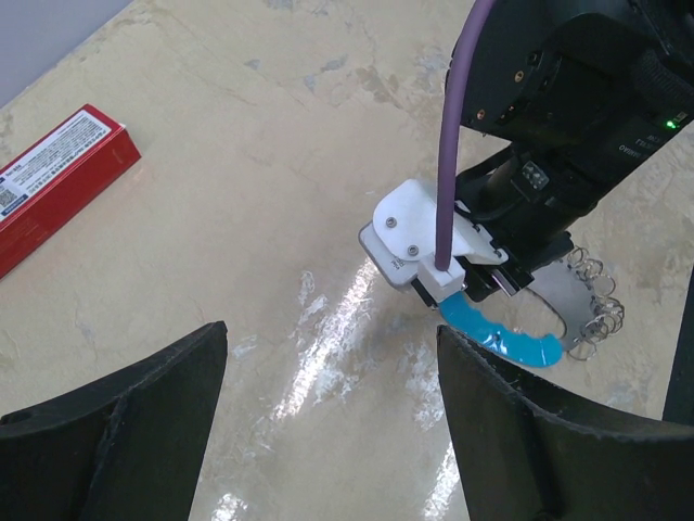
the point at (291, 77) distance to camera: 481 millimetres
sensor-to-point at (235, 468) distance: 321 millimetres
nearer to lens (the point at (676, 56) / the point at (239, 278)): the point at (676, 56)
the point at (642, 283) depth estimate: 413 millimetres
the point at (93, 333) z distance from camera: 352 millimetres
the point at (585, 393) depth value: 365 millimetres
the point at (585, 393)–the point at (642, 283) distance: 134 millimetres
